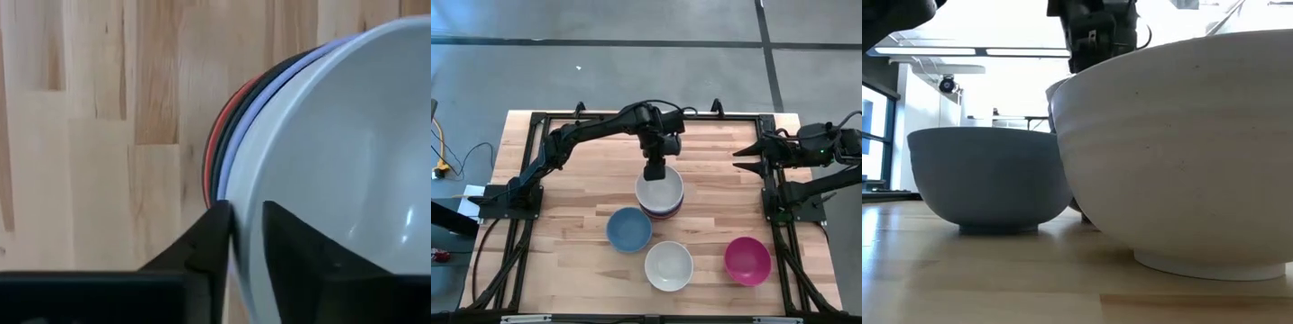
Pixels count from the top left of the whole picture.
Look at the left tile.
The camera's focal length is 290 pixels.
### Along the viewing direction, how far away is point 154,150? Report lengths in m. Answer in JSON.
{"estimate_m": 0.257}

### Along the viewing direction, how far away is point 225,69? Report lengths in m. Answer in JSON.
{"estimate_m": 0.264}

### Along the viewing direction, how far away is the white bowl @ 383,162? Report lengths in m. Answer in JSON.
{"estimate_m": 0.164}

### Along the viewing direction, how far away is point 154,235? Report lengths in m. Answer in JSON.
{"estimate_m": 0.263}

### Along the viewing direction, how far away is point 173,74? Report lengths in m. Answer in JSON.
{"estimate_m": 0.255}

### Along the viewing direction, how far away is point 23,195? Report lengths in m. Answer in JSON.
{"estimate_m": 0.240}

